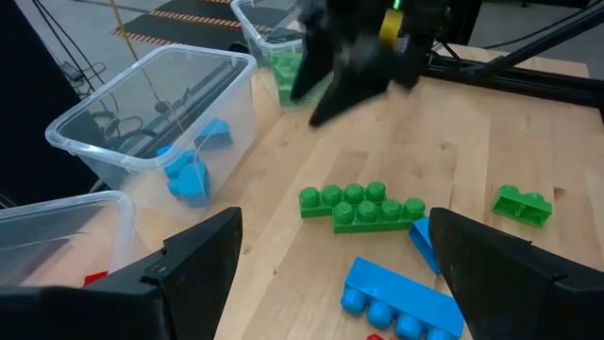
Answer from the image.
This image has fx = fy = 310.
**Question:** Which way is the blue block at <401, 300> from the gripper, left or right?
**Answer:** Going by the photo, right.

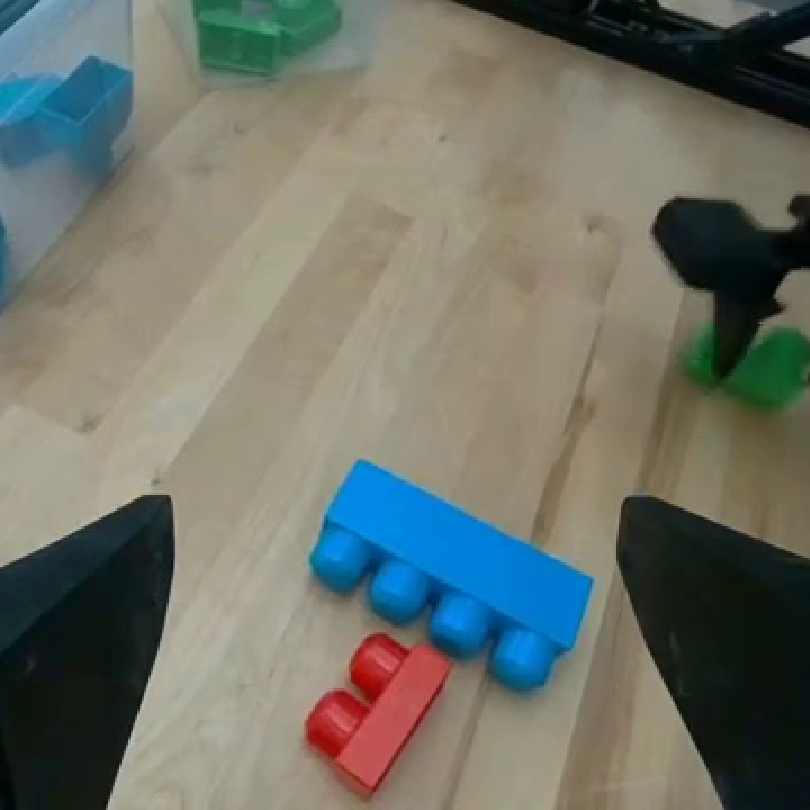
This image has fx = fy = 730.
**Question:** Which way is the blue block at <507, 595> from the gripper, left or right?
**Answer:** Going by the photo, right.

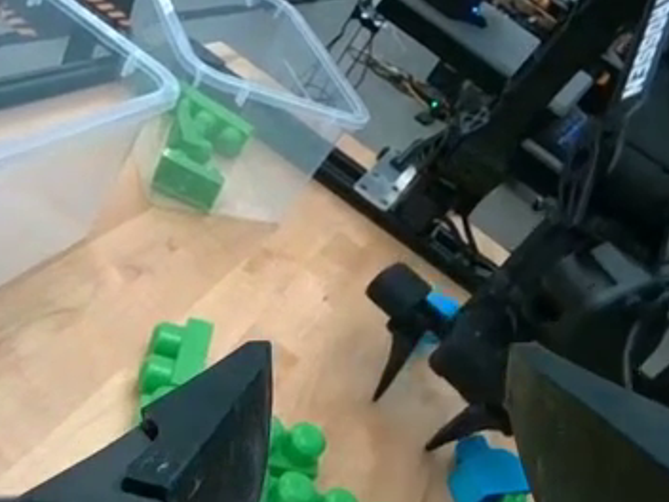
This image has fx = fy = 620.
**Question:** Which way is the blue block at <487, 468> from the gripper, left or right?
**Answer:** Going by the photo, right.

